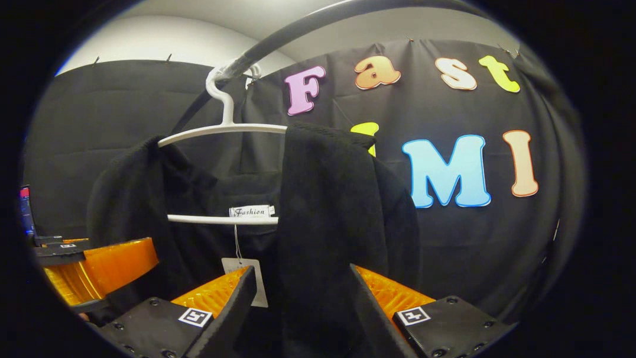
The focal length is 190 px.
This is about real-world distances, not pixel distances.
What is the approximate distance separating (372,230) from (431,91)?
0.803m

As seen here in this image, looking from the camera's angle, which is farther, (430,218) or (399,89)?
(399,89)

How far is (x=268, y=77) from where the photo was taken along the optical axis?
1.101m

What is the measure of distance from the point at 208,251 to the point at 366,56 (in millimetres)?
1107

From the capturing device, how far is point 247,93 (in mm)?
1133

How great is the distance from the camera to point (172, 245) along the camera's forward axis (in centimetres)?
13.8

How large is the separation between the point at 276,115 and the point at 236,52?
1.828 metres

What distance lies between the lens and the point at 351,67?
833 mm

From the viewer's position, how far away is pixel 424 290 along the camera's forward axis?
0.536 metres

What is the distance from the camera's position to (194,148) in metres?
0.957

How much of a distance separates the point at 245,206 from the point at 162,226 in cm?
9.5

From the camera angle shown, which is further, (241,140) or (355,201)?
(241,140)

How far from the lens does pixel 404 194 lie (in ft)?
0.572

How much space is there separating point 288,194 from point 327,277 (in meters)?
0.094

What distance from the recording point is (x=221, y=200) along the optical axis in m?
0.204

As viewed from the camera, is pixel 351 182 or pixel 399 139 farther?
pixel 399 139

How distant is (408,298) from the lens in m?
0.081

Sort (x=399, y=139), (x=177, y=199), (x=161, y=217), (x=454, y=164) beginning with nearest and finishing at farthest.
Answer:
(x=161, y=217)
(x=177, y=199)
(x=454, y=164)
(x=399, y=139)

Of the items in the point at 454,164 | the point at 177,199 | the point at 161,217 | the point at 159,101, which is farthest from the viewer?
the point at 159,101

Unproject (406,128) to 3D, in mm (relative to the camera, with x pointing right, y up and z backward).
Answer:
(359, 235, -681)

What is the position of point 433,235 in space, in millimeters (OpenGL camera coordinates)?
(430, -224, -573)

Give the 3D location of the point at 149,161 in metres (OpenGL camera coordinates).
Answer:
(-0.162, 0.022, -0.129)

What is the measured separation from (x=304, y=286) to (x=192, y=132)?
0.202 meters
